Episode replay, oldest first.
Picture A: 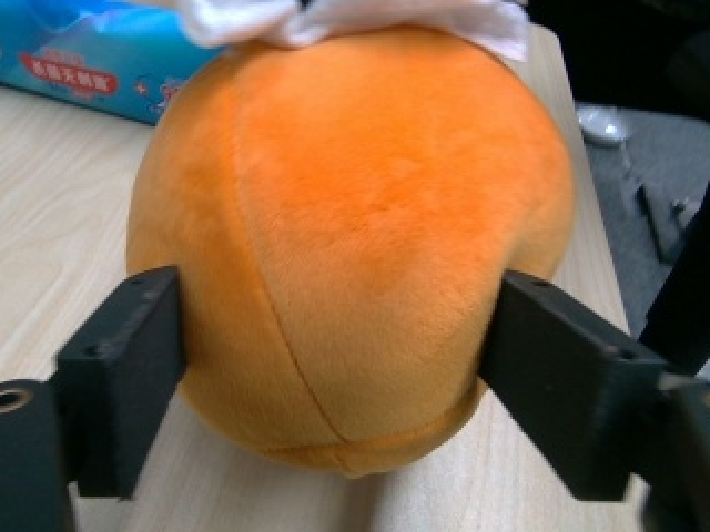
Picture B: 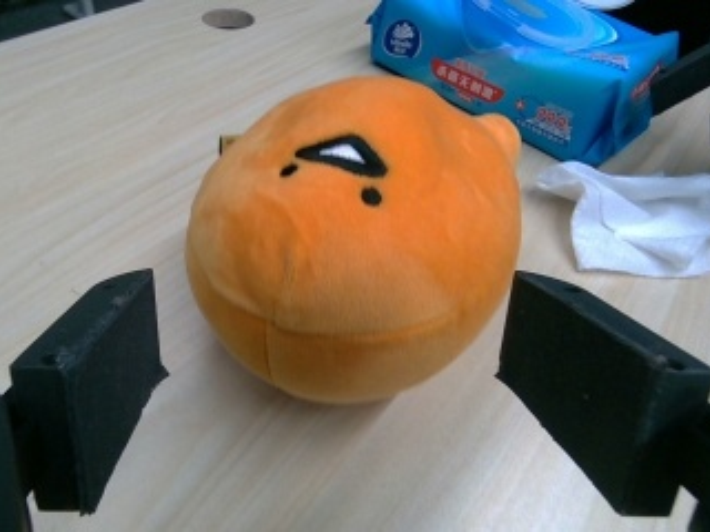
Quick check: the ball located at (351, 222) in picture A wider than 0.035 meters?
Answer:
Yes
